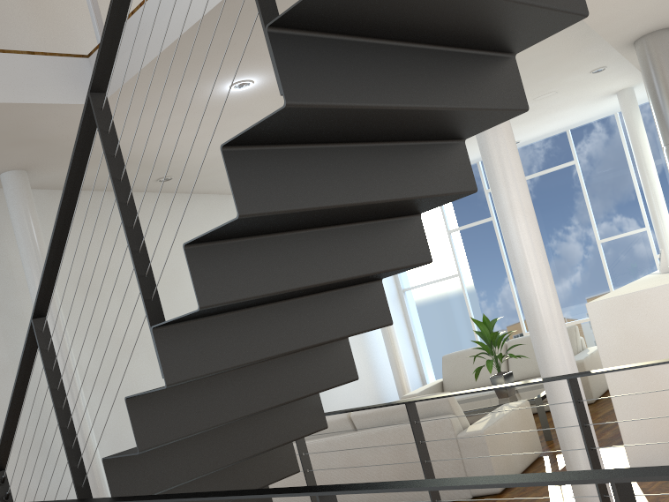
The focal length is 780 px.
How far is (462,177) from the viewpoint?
2.38m

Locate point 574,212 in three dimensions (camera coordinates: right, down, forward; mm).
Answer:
(2485, -402, 8054)

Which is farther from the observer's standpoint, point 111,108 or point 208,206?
point 208,206

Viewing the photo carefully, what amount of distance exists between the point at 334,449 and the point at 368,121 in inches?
112

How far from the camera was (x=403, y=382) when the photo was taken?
797 cm

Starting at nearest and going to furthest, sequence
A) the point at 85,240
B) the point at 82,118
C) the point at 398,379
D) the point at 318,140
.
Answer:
1. the point at 318,140
2. the point at 82,118
3. the point at 85,240
4. the point at 398,379

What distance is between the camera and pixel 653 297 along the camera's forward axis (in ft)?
11.6

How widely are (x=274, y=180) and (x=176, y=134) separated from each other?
3.05 meters

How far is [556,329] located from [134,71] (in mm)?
2222

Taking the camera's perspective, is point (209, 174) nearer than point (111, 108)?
No

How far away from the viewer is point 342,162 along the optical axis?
6.71 feet

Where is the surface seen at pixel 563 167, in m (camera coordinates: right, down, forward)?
(2.37, -0.86, 8.06)

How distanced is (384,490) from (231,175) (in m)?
0.78

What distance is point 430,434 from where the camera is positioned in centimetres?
405

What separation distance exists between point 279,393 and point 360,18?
1369 mm

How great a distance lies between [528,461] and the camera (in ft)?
14.0

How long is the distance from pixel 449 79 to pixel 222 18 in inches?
63.5

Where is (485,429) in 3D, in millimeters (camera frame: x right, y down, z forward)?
(776, 913, 3930)

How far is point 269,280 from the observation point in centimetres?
211

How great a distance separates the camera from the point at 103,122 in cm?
219

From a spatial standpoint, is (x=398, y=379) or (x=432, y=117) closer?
(x=432, y=117)

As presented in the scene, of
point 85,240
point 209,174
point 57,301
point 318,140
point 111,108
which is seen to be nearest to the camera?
point 318,140

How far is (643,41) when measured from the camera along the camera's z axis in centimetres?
447
